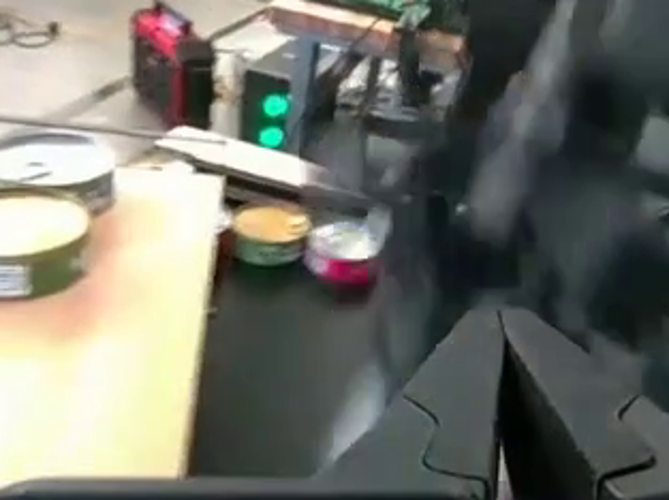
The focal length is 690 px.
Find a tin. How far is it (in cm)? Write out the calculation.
Location: (268, 225)
Opposite edges: (231, 236), (306, 236)
Size in pixels = 306 - 231 = 75 px
Real size ~ 8.1 cm
Distance from the camera = focal length * real size / size in pixels = 690 * 8.1 / 75 = 74.5 cm
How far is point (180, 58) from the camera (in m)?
2.857
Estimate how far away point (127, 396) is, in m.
0.378
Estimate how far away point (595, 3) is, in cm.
20.3
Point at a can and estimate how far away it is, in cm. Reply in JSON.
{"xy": [16, 227], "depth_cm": 43.9}
